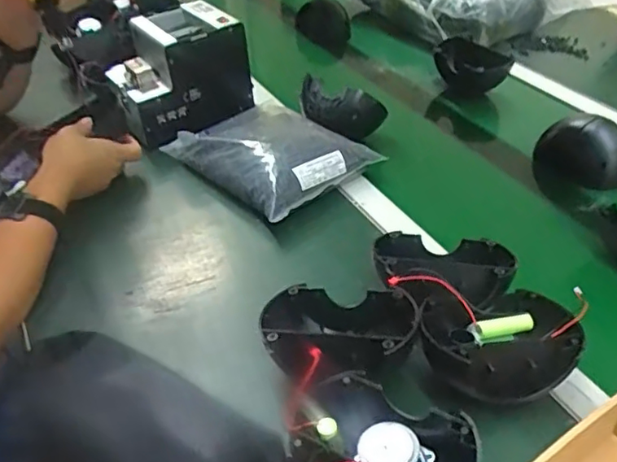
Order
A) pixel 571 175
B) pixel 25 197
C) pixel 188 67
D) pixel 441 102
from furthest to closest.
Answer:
1. pixel 441 102
2. pixel 188 67
3. pixel 571 175
4. pixel 25 197

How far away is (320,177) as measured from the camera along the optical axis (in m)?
0.718

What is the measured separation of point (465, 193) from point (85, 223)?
49.3 centimetres

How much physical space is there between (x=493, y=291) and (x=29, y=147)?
0.628m

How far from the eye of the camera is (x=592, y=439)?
18.66 inches

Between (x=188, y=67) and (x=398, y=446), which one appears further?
(x=188, y=67)

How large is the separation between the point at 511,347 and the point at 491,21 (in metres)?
0.801

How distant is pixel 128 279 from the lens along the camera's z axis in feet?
2.145

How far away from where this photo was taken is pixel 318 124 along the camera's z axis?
2.729ft

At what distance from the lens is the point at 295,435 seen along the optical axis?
1.366 feet

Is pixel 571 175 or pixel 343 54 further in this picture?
pixel 343 54

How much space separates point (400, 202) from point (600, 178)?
0.856ft

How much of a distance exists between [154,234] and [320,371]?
0.326m

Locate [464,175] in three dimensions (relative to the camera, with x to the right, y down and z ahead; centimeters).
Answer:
(20.6, -7.4, 77.5)

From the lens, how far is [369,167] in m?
0.767

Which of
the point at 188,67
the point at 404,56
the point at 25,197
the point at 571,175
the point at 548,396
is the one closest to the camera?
the point at 548,396

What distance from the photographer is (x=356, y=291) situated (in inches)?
25.56

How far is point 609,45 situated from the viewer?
118.3 cm

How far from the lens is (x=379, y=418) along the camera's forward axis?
447 millimetres

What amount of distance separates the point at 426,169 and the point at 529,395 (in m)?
0.380

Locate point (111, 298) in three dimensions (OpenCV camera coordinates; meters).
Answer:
(-0.214, 0.074, 0.634)

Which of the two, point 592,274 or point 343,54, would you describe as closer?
point 592,274

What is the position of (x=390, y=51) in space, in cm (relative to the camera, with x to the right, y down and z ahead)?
(18.0, -39.5, 129.0)
